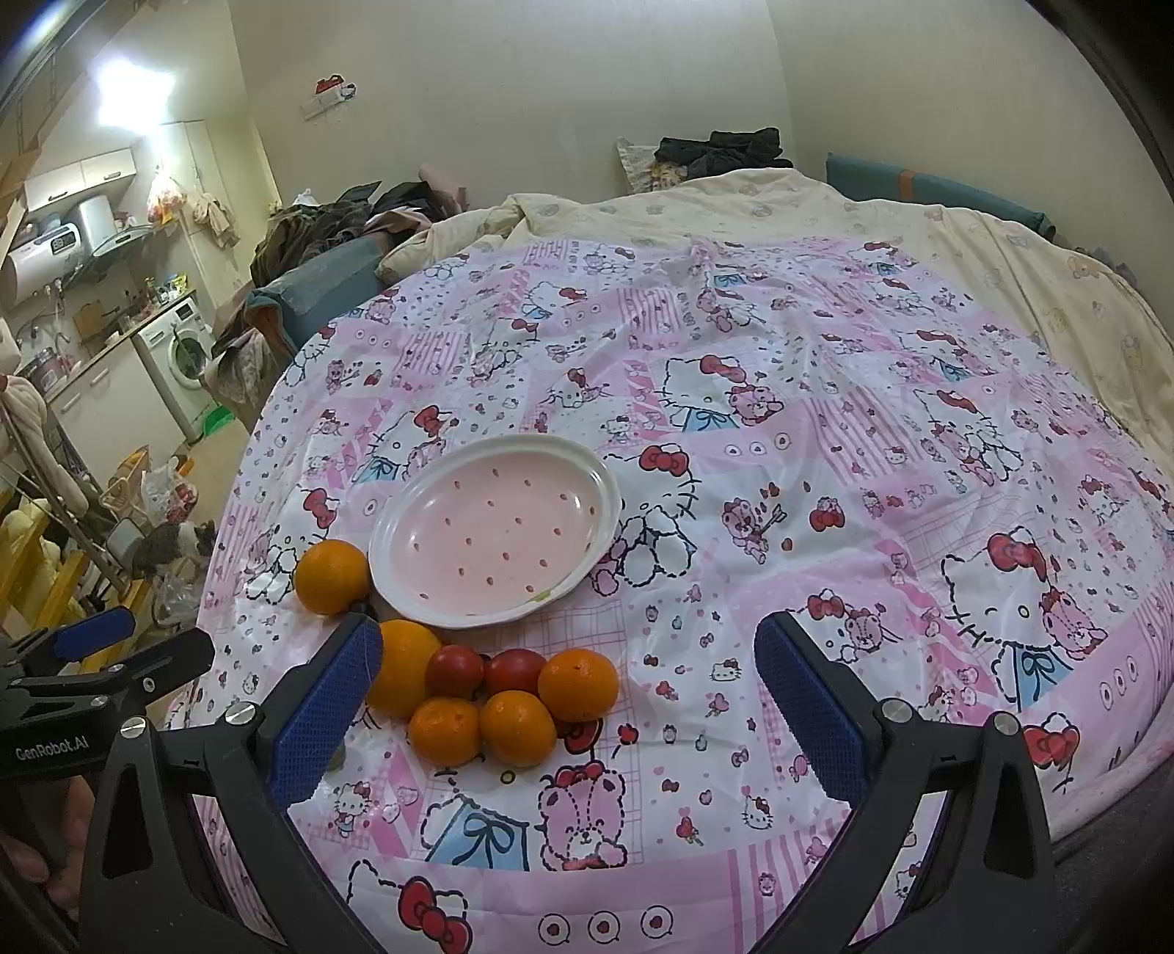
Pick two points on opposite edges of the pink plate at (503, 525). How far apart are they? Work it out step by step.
Real size: about 19.7 cm
Edges: (373, 580), (614, 481)
Apparent size = sqrt((614 - 373)^2 + (580 - 481)^2) = 261 px
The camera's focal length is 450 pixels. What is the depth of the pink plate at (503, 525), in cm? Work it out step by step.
Distance = focal length * real size / apparent size = 450 * 19.7 / 261 = 34.0 cm
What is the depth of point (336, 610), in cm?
29.8
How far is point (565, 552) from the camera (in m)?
0.327
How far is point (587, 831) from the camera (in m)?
0.170
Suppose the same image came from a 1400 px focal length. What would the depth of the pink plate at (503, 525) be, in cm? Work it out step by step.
Distance = focal length * real size / apparent size = 1400 * 19.7 / 261 = 105.7 cm
